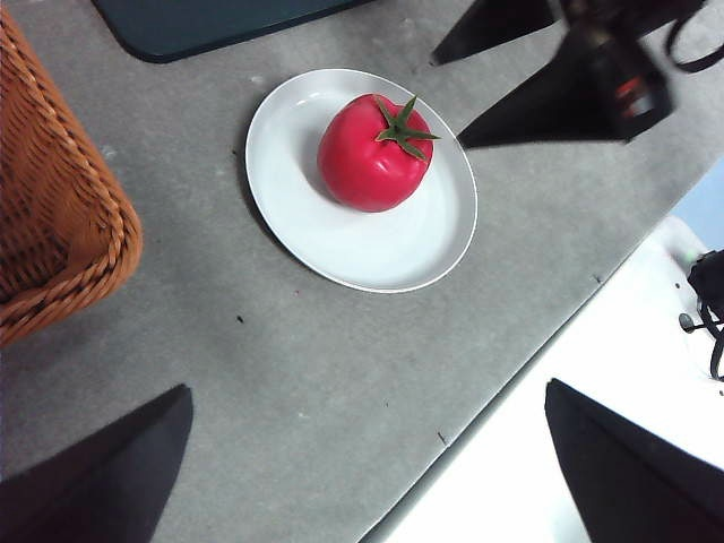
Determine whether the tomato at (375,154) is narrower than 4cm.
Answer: nope
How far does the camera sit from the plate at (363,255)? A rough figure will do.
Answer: 38cm
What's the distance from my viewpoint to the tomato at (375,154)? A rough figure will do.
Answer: 34cm
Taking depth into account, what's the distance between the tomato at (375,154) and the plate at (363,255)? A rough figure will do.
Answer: 8cm
